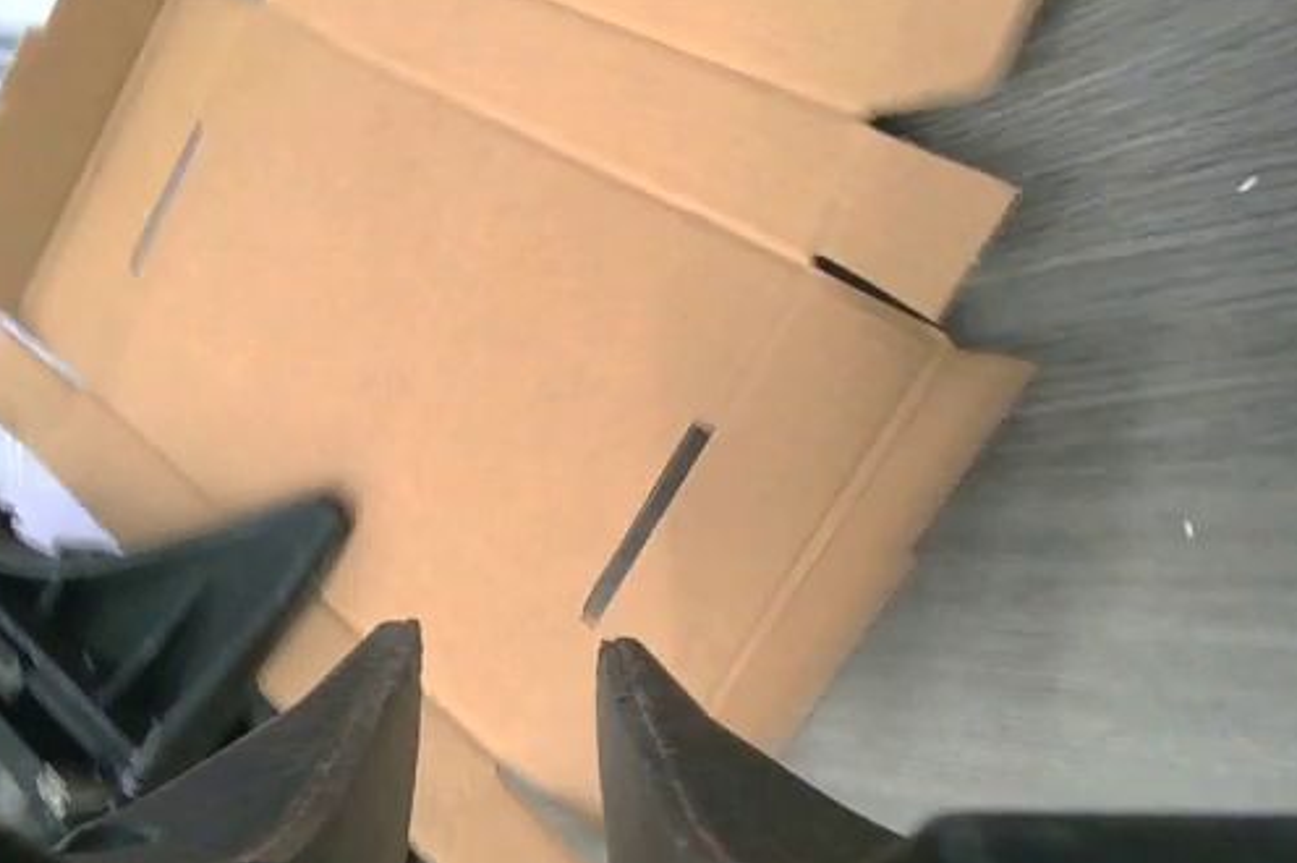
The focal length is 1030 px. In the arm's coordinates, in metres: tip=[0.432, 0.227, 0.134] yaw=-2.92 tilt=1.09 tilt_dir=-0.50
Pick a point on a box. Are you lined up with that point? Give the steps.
Box: at (500, 220)
Where the gripper would land if lowered straight down: (877, 562)
Gap right in the image: about -0.100 m
Gap up in the image: about 0.066 m
Image right, in the arm's axes = (cos(yaw), sin(yaw)) = (cos(-2.92), sin(-2.92)) = (-0.976, -0.220)
Image up, in the arm's axes = (-sin(yaw), cos(yaw)) = (0.220, -0.976)
Move = gap right * image right + gap up * image up = -0.100 * (-0.976, -0.220) + 0.066 * (0.220, -0.976) = (0.112, -0.042) m
Target = tip + move = (0.432, 0.227) + (0.112, -0.042) = (0.544, 0.185) m
Length of the move = sqrt(0.112^2 + (-0.042)^2) = 0.120 m
Lined up (within 0.02 m)? 0.120 >= 0.02, so no
